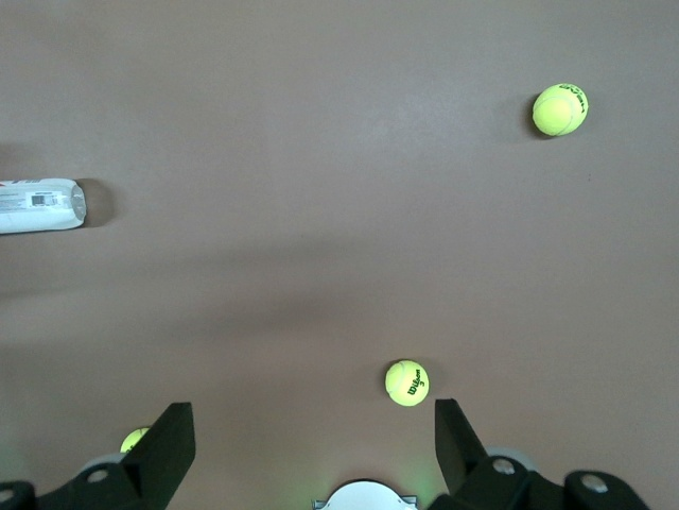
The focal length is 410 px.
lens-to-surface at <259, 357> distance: 68.4 centimeters
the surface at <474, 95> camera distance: 58.5 centimeters
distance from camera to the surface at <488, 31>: 56.6 centimeters
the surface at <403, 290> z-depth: 65.0 centimeters
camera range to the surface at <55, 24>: 58.5 centimeters
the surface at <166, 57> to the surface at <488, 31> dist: 46.0 centimeters
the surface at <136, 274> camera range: 66.1 centimeters
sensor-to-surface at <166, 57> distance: 58.9 centimeters
